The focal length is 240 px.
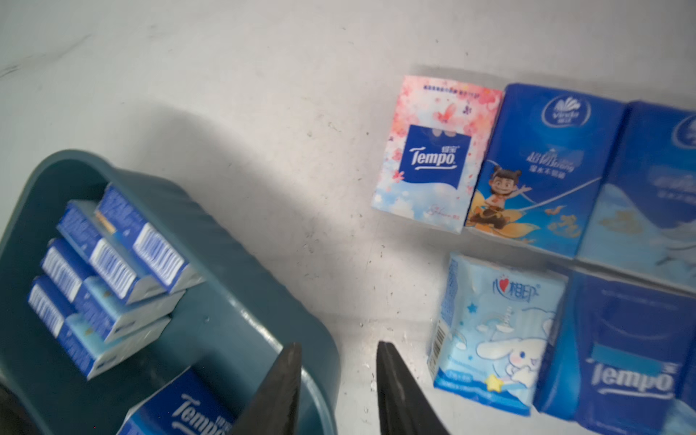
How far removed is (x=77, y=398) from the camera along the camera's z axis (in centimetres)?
17.0

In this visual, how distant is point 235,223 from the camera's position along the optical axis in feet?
0.627

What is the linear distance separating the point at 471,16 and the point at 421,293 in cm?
16.4

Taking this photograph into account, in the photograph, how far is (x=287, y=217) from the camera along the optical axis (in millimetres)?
181

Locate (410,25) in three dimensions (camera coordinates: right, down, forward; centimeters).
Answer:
(4.6, -11.5, 15.6)

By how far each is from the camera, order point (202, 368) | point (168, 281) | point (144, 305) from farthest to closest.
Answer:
point (202, 368)
point (144, 305)
point (168, 281)

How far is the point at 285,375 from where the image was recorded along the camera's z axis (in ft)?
0.247

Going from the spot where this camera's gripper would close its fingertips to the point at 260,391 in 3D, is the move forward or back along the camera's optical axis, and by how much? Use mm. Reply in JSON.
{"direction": "back", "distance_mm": 26}

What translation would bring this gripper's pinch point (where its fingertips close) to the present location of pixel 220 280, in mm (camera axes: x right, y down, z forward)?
(-61, -21, 29)

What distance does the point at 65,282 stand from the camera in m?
0.164

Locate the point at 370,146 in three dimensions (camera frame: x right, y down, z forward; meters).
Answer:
(0.021, -0.045, 0.165)

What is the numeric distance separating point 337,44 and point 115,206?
174 millimetres

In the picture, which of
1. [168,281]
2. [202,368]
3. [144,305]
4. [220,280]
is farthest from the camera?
[202,368]

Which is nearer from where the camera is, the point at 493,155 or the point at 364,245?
the point at 493,155

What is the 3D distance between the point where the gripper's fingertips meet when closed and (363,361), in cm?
9.2

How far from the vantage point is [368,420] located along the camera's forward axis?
0.576 feet

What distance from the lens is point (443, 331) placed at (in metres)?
0.142

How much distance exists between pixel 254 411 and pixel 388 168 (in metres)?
0.118

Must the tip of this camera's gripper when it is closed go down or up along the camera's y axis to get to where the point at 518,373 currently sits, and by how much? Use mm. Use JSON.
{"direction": "down", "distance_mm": 25}

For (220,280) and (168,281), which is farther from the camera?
(168,281)

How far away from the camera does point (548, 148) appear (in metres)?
0.120

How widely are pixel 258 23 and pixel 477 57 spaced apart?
0.502 ft

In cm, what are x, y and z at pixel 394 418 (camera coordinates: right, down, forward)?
(1.6, 5.3, 6.9)

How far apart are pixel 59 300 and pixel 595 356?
12.63 inches

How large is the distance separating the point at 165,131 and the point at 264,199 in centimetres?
10.4

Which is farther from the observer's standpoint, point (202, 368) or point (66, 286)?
point (202, 368)

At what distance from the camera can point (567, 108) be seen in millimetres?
117
